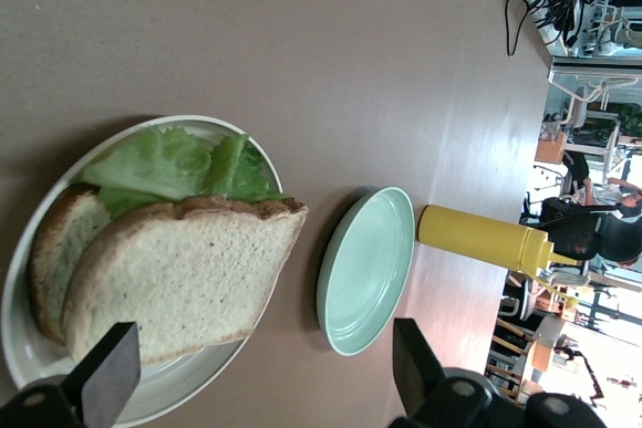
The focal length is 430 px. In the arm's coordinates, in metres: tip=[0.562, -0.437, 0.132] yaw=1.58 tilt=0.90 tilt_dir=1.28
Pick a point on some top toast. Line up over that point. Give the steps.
Top toast: at (176, 274)
Going straight down, the gripper lands at: (137, 254)
Error right in the image: about 0.020 m
Error up in the image: about -0.021 m
Image right, in the arm's axes = (cos(yaw), sin(yaw)) = (cos(1.58), sin(1.58)) = (-0.009, 1.000)
Image up, in the arm's axes = (-sin(yaw), cos(yaw)) = (-1.000, -0.009)
Move = error right * image right + error up * image up = 0.020 * (-0.009, 1.000) + (-0.021) * (-1.000, -0.009) = (0.021, 0.020) m
Goal = tip + move = (0.562, -0.437) + (0.021, 0.020) = (0.583, -0.417) m
Distance to move = sqrt(0.021^2 + 0.020^2) = 0.029 m
Lined up to begin with (within 0.02 m)? 0.029 >= 0.02, so no
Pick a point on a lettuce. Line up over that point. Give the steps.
Lettuce: at (176, 164)
Going straight down, the gripper lands at: (137, 254)
Error right in the image: about 0.036 m
Error up in the image: about 0.038 m
Image right, in the arm's axes = (cos(yaw), sin(yaw)) = (cos(1.58), sin(1.58)) = (-0.009, 1.000)
Image up, in the arm's axes = (-sin(yaw), cos(yaw)) = (-1.000, -0.009)
Move = error right * image right + error up * image up = 0.036 * (-0.009, 1.000) + 0.038 * (-1.000, -0.009) = (-0.038, 0.036) m
Goal = tip + move = (0.562, -0.437) + (-0.038, 0.036) = (0.524, -0.401) m
Distance to move = sqrt((-0.038)^2 + 0.036^2) = 0.052 m
Lined up to begin with (within 0.02 m)? 0.052 >= 0.02, so no
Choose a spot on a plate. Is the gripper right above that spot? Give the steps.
Plate: at (19, 274)
Going straight down, the gripper lands at: (137, 254)
Error right in the image: about -0.042 m
Error up in the image: about -0.008 m
Image right, in the arm's axes = (cos(yaw), sin(yaw)) = (cos(1.58), sin(1.58)) = (-0.009, 1.000)
Image up, in the arm's axes = (-sin(yaw), cos(yaw)) = (-1.000, -0.009)
Move = error right * image right + error up * image up = -0.042 * (-0.009, 1.000) + (-0.008) * (-1.000, -0.009) = (0.008, -0.042) m
Goal = tip + move = (0.562, -0.437) + (0.008, -0.042) = (0.570, -0.479) m
Distance to move = sqrt(0.008^2 + (-0.042)^2) = 0.043 m
Lined up (within 0.02 m)? 0.043 >= 0.02, so no
